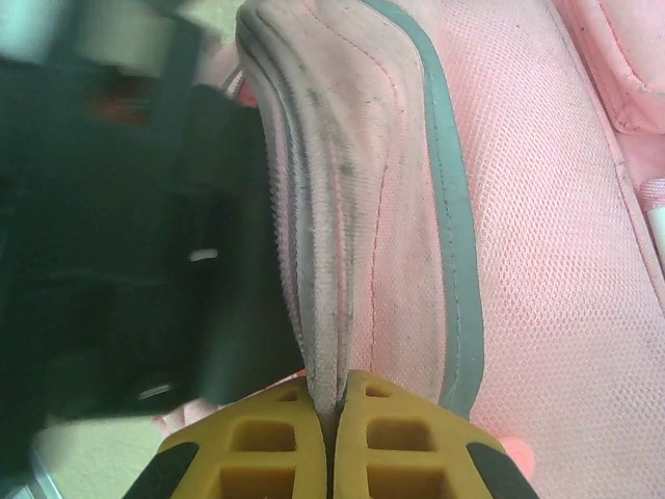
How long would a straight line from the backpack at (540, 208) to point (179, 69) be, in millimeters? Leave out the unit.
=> 156
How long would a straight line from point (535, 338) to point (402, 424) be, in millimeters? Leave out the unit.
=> 123
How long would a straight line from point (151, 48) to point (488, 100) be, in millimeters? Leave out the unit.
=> 153
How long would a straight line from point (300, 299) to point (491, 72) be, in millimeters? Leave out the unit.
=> 161
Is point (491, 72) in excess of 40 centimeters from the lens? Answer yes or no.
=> no
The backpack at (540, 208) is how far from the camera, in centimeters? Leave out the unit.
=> 17.6
